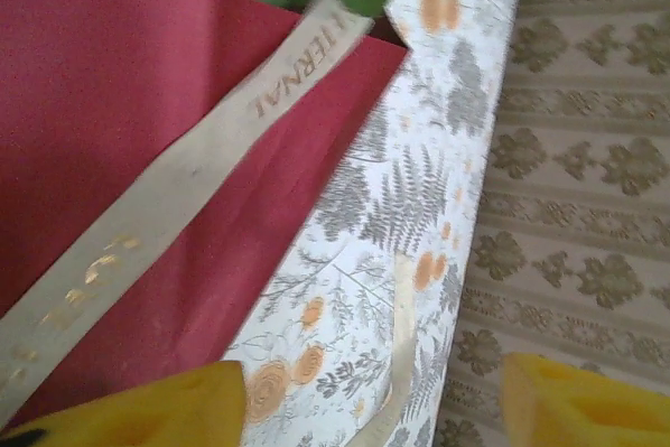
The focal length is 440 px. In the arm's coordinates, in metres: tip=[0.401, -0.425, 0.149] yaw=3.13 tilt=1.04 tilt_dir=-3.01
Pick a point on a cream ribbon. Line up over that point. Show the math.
Cream ribbon: pixel (61, 307)
Spot straight below the gripper: (141, 288)
Gap right in the picture ≈ -0.021 m
Gap up in the picture ≈ 0.003 m
Picture right, in the arm's axes = (cos(yaw), sin(yaw)) = (cos(3.13), sin(3.13)) = (-1.000, 0.012)
Picture up, in the arm's axes = (-sin(yaw), cos(yaw)) = (-0.012, -1.000)
Move = gap right × picture right + gap up × picture up = -0.021 × (-1.000, 0.012) + 0.003 × (-0.012, -1.000) = (0.021, -0.003) m
Target = tip + move = (0.401, -0.425) + (0.021, -0.003) = (0.422, -0.428) m
Distance to move = √(0.021² + (-0.003)²) = 0.021 m
Lined up before the move (within 0.02 m)? 0.021 ≥ 0.02, so no
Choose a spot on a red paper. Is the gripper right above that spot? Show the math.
Red paper: pixel (123, 48)
Spot straight below the gripper: (141, 288)
Gap right in the picture ≈ 0.005 m, ignoring height (the point only appears left of the landing spot because of the viewpoint)
Gap up in the picture ≈ 0.069 m
Picture right, in the arm's axes = (cos(yaw), sin(yaw)) = (cos(3.13), sin(3.13)) = (-1.000, 0.012)
Picture up, in the arm's axes = (-sin(yaw), cos(yaw)) = (-0.012, -1.000)
Move = gap right × picture right + gap up × picture up = 0.005 × (-1.000, 0.012) + 0.069 × (-0.012, -1.000) = (-0.006, -0.069) m
Target = tip + move = (0.401, -0.425) + (-0.006, -0.069) = (0.395, -0.494) m
Distance to move = √((-0.006)² + (-0.069)²) = 0.069 m
Lined up (within 0.02 m)? 0.069 ≥ 0.02, so no
